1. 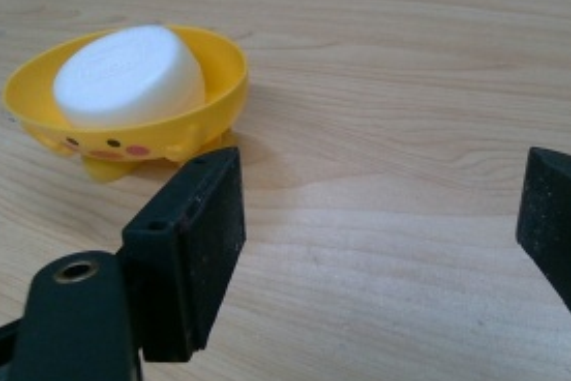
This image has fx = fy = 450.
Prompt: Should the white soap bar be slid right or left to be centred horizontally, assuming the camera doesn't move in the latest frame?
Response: Right.

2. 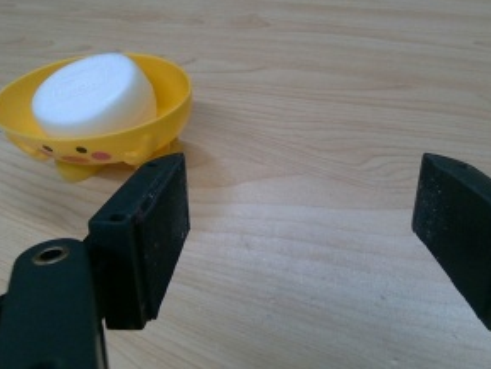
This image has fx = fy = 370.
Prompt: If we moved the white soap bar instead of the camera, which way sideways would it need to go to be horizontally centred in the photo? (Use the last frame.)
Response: Right.

